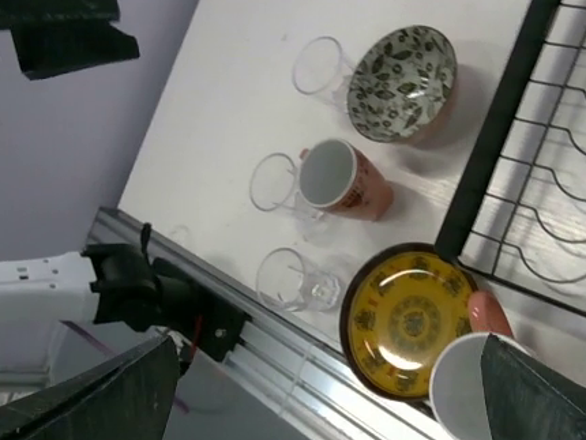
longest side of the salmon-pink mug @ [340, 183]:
9.6 cm
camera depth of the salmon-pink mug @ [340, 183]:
49.8 cm
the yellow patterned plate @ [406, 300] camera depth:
52.5 cm
